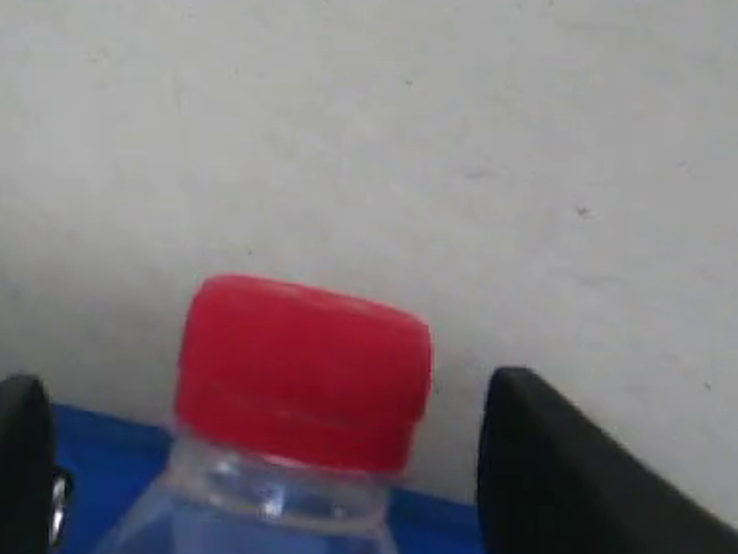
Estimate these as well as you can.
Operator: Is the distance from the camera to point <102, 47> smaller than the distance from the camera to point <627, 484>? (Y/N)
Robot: N.
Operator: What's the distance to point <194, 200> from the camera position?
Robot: 0.183 m.
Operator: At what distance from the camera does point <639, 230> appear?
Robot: 0.179 m.
